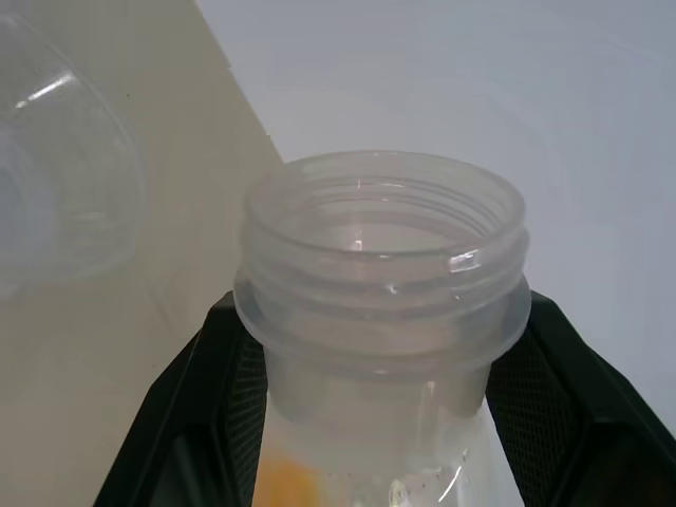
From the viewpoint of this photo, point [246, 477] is 3in away.
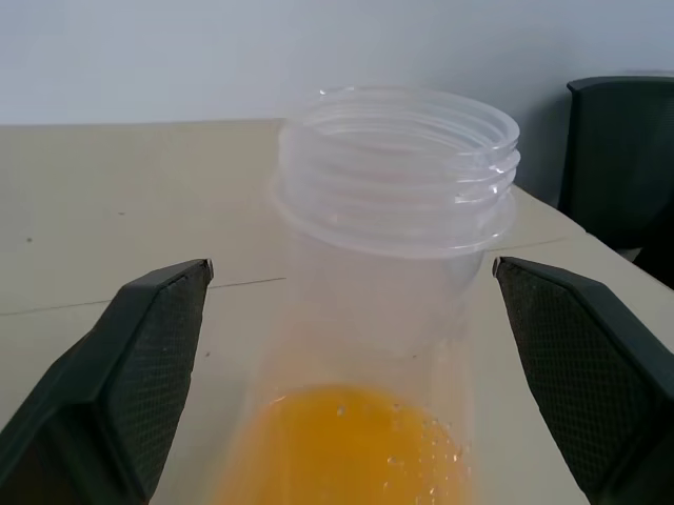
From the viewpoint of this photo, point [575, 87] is 31in away.
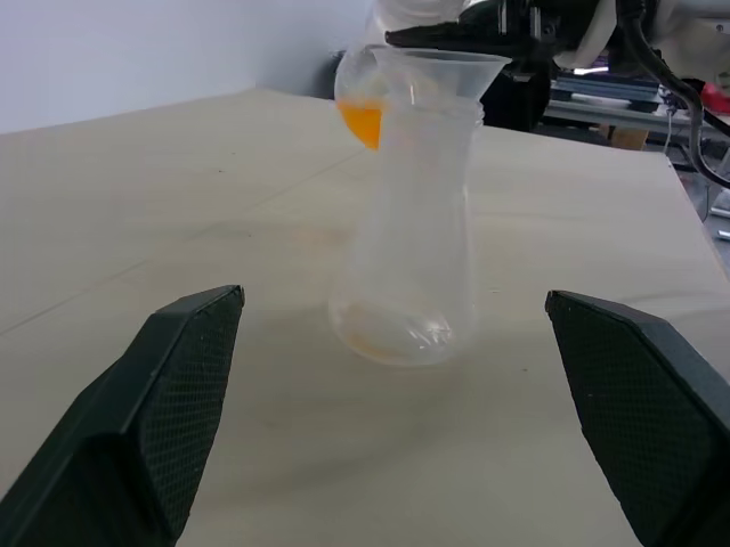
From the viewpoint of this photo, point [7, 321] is 11in away.
